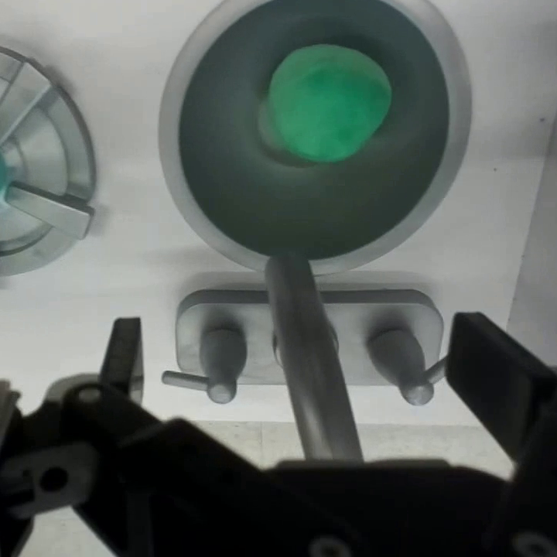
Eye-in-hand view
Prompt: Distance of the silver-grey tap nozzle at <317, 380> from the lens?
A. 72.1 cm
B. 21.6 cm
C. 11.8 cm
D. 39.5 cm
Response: B. 21.6 cm

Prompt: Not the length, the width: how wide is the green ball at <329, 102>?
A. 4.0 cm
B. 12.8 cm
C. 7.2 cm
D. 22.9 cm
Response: C. 7.2 cm

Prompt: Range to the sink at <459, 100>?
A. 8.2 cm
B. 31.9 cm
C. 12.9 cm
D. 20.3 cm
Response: B. 31.9 cm

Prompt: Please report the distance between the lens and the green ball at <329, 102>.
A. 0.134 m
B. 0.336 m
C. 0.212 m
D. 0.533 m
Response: B. 0.336 m

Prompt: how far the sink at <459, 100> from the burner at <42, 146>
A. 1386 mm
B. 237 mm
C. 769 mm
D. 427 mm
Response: B. 237 mm

